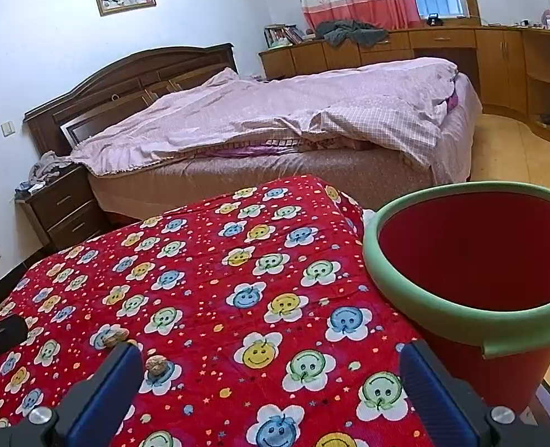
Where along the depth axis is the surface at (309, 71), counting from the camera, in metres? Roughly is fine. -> 3.3 metres.
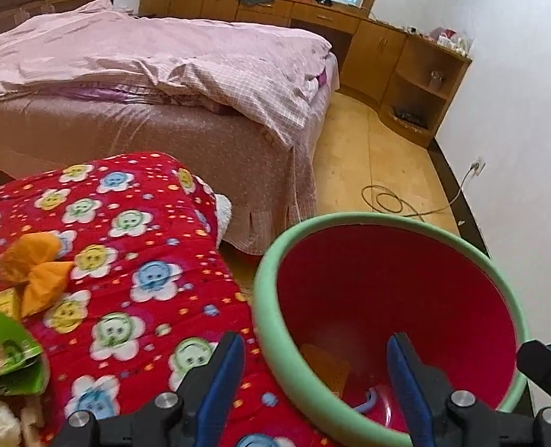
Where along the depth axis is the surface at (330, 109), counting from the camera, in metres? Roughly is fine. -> 2.3 metres.
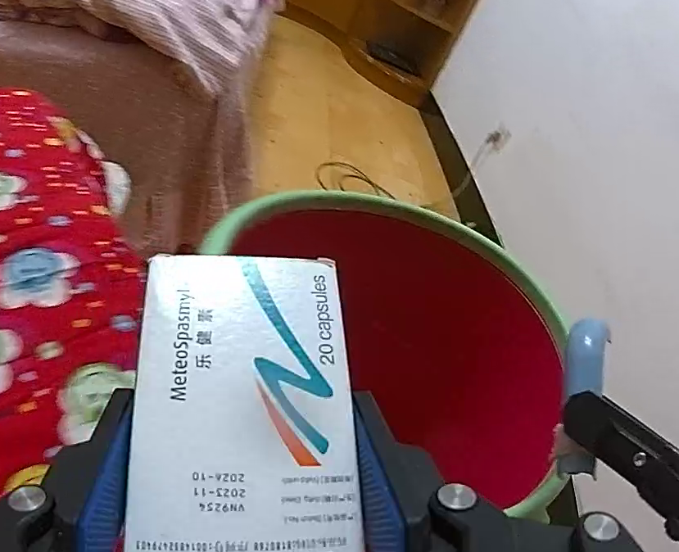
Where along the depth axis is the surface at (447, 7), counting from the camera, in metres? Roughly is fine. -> 2.2 metres.
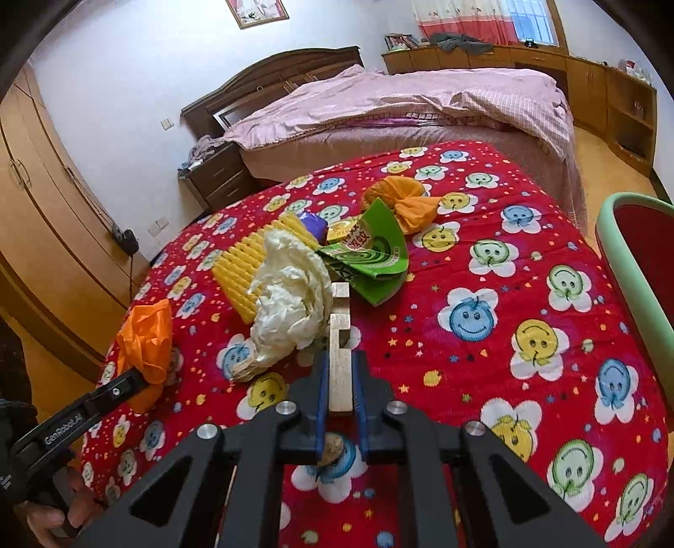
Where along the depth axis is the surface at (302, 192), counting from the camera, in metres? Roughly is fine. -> 0.3 metres.
